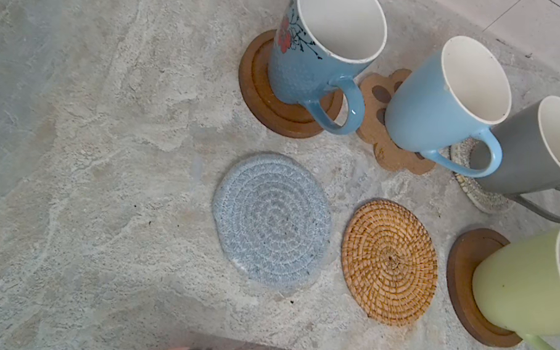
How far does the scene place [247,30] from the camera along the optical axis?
416 mm

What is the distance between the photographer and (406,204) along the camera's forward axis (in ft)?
1.41

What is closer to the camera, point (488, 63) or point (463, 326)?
point (488, 63)

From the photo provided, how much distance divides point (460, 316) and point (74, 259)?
1.128 ft

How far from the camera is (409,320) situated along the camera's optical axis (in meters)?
0.39

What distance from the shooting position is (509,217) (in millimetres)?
481

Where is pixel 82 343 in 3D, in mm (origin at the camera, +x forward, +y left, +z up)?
(297, 129, -102)

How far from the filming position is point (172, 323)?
1.051 feet

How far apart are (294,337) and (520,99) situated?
1.467ft

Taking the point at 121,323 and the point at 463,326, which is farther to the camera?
the point at 463,326

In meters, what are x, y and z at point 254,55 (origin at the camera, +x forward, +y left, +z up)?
(0.399, 0.024, 0.110)

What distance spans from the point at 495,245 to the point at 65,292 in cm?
40.5

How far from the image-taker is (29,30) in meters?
0.34

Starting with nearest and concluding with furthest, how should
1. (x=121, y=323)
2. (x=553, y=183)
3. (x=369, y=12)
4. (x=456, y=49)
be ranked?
(x=121, y=323) < (x=369, y=12) < (x=456, y=49) < (x=553, y=183)

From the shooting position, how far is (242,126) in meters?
0.38

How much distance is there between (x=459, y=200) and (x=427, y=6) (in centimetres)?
25.2

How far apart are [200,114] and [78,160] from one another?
101mm

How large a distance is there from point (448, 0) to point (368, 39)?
1.037ft

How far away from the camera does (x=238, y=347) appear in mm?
333

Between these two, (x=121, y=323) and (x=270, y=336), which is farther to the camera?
(x=270, y=336)

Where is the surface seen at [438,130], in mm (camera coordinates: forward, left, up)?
(375, -149, 39)

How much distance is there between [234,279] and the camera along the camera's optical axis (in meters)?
0.34

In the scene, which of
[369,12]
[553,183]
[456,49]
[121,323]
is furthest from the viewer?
[553,183]
